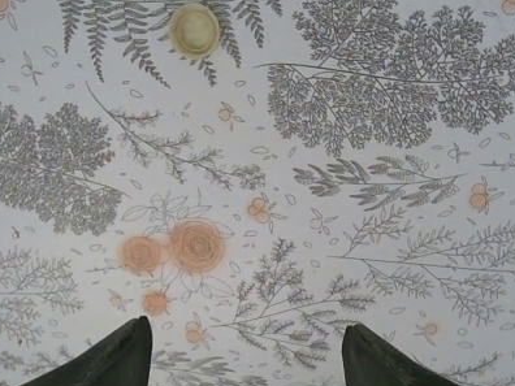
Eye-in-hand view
### How wide should I open the fingers to get around the pale round cap?
[A] 30.9 centimetres
[B] 6.8 centimetres
[C] 14.5 centimetres
[D] 3.2 centimetres
[D] 3.2 centimetres

